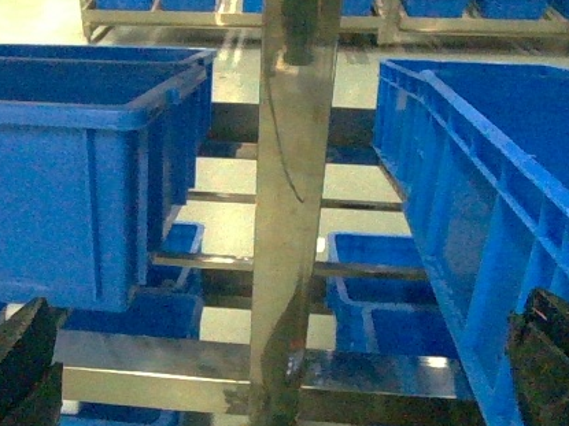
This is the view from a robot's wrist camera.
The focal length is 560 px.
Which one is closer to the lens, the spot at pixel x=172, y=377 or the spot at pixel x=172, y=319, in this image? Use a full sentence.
In this photo, of the spot at pixel x=172, y=377 and the spot at pixel x=172, y=319, the one closer to the camera is the spot at pixel x=172, y=377.
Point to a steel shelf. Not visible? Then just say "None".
x=289, y=196
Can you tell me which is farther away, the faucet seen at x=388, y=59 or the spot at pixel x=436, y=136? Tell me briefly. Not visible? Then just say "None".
None
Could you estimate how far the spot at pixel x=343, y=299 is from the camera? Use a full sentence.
The camera depth at the spot at pixel x=343, y=299 is 97.6 cm.
